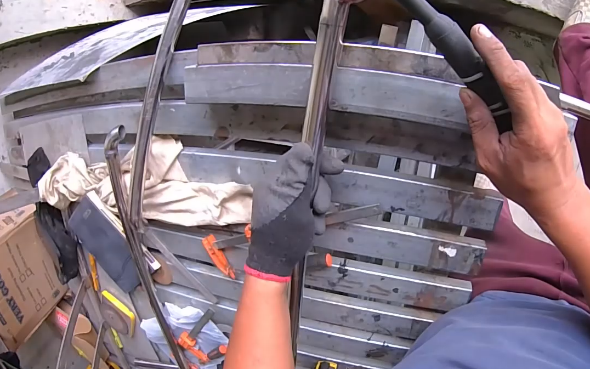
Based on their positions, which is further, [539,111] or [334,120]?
[334,120]

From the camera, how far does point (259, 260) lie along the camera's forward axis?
372 millimetres

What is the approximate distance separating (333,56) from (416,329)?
1.413 feet

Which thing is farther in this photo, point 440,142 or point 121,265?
point 121,265

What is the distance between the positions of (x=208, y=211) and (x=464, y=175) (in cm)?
37.3

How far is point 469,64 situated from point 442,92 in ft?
0.238

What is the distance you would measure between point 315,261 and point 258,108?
231mm

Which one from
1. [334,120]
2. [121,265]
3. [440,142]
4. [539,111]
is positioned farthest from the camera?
[121,265]

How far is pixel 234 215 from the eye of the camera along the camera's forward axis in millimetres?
506

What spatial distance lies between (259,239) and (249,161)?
0.477 ft

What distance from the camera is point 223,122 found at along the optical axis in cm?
46.1

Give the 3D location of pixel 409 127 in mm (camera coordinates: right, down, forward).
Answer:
(132, -70, 380)

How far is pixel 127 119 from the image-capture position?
520 millimetres

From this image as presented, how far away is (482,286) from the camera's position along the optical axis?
0.471 m

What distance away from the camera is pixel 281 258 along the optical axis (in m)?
0.363

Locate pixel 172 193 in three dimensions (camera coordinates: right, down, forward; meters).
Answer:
(-0.200, 0.007, 0.524)

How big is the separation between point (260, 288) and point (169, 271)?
351 mm

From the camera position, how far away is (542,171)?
8.44 inches

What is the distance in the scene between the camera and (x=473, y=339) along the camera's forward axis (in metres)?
0.287

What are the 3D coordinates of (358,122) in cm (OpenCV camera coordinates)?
(7.4, -7.6, 40.0)

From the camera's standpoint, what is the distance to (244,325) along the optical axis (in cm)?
37.0

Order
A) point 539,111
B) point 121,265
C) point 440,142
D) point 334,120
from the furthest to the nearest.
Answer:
point 121,265 > point 334,120 > point 440,142 > point 539,111
